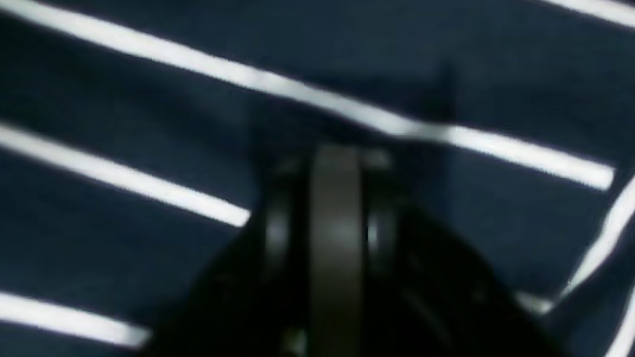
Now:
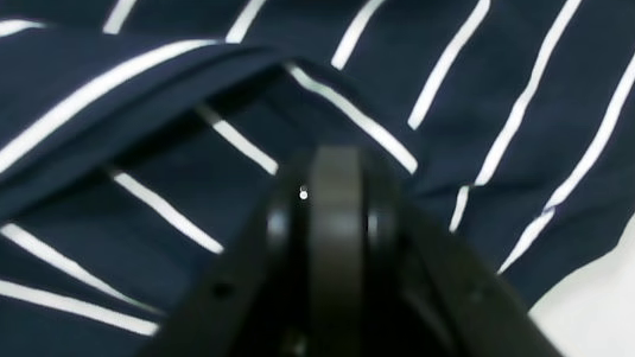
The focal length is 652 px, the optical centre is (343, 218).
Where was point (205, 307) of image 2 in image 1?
on the gripper
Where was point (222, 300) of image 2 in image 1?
on the gripper
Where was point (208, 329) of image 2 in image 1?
on the gripper
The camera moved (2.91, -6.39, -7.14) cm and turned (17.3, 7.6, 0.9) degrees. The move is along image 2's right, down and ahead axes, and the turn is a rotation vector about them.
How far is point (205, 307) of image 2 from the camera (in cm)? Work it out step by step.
Same point in image 1: it moves with the camera, so can't triangulate
Depth by eye ≈ 8.2 cm
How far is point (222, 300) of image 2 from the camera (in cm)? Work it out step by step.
Same point in image 1: it moves with the camera, so can't triangulate
Depth by eye ≈ 8.3 cm
